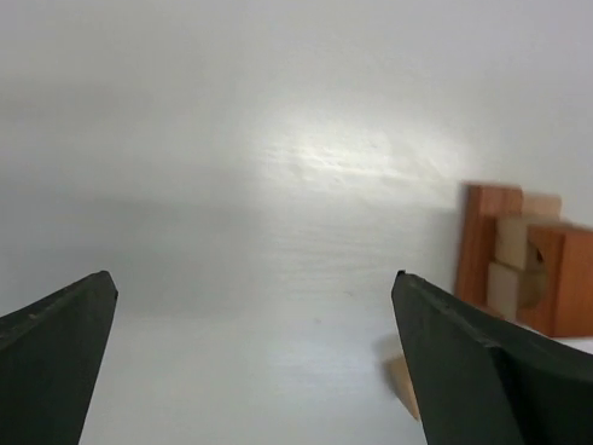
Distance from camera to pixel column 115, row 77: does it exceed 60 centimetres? no
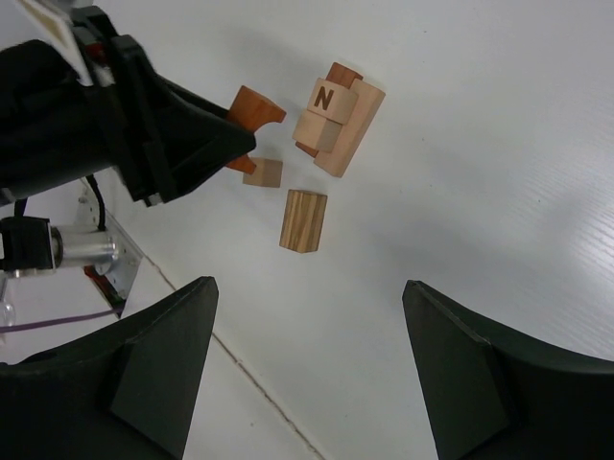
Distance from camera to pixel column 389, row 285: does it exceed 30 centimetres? yes
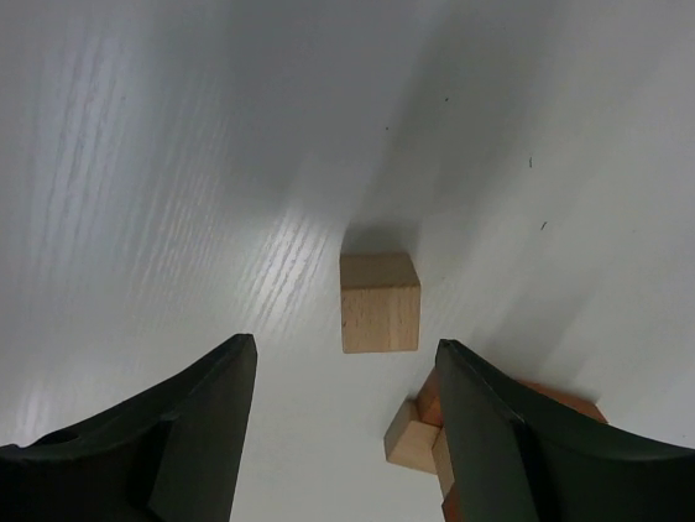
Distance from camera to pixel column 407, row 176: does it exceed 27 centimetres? no
